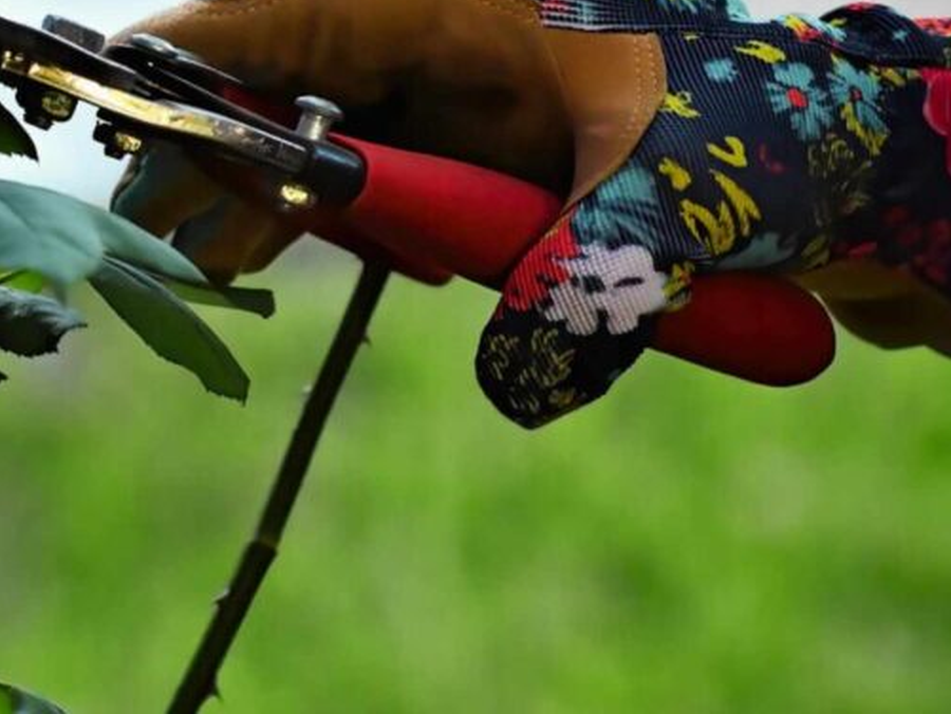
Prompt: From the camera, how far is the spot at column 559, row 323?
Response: Around 19.5 in.

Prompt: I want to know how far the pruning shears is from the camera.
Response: Around 19.3 in.

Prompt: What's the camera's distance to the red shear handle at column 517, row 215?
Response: Around 20.3 in.

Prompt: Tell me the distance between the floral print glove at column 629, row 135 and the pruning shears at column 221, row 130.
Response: Around 2.8 in.

